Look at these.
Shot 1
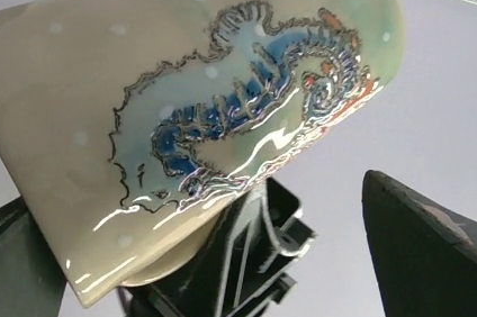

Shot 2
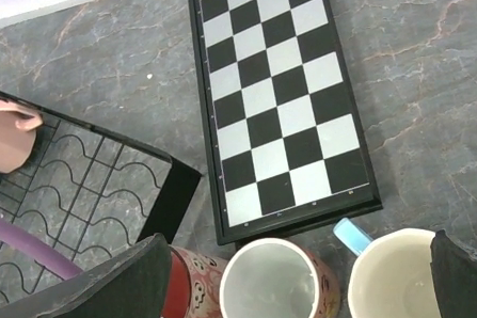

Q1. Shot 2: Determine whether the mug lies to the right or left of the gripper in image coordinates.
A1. right

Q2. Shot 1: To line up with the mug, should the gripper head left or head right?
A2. left

